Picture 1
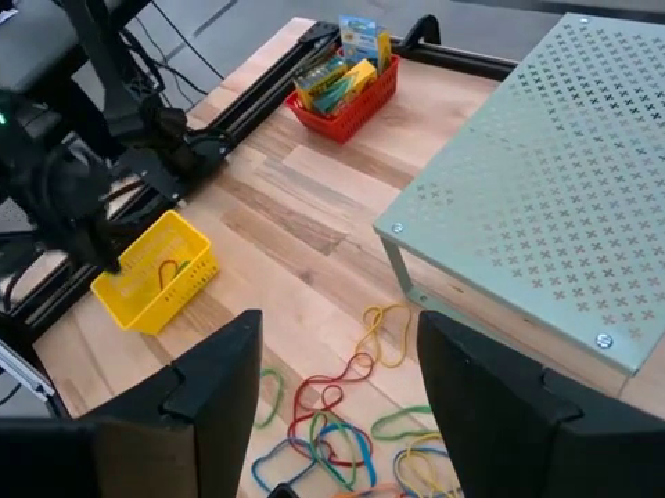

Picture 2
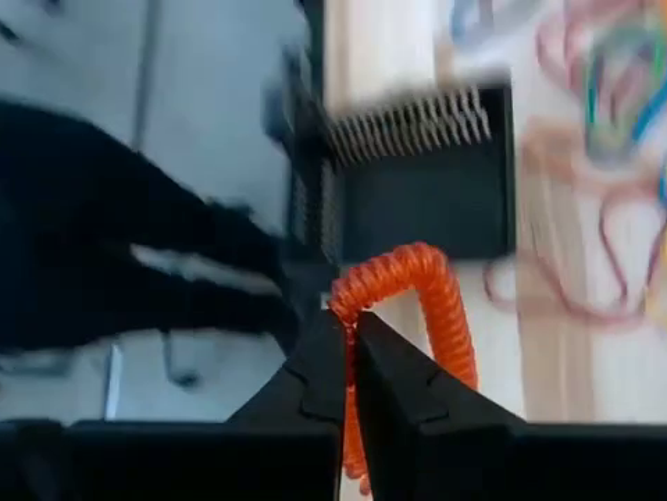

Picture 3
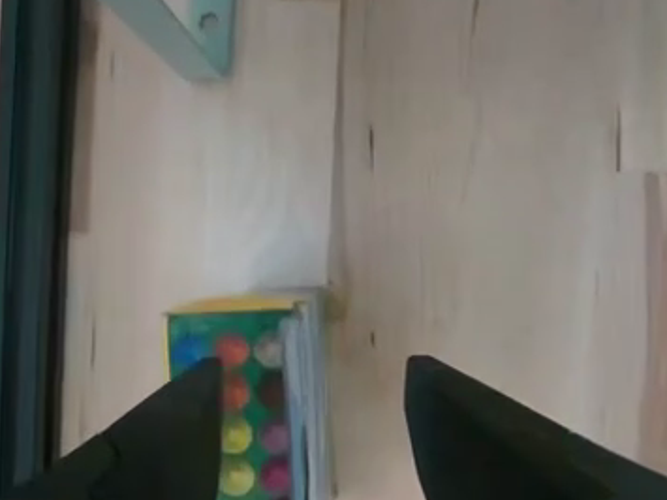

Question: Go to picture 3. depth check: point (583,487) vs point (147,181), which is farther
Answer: point (147,181)

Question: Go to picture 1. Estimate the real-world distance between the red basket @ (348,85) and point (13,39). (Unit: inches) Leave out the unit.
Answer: 33.8

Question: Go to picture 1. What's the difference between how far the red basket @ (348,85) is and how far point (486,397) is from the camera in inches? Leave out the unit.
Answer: 21.6

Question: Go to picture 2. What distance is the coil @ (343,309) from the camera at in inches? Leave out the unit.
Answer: 4.1

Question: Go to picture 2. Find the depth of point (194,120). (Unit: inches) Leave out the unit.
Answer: 72.6

